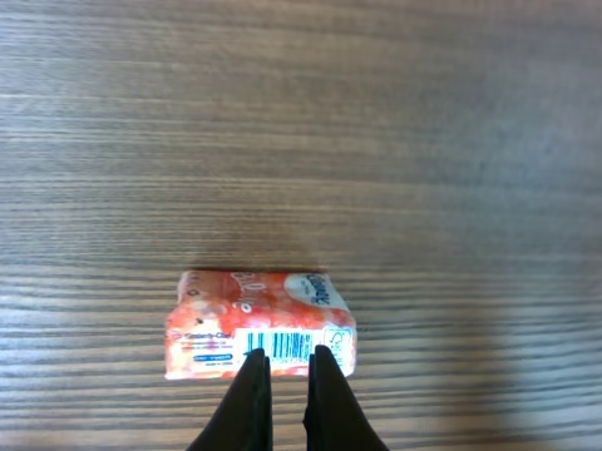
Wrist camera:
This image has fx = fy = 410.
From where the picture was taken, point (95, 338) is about 7.9 inches away.
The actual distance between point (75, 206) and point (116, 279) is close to 1.6 inches.
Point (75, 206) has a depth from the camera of 7.2 inches.
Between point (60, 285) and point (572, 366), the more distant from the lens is point (572, 366).
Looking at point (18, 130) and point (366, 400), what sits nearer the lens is point (18, 130).
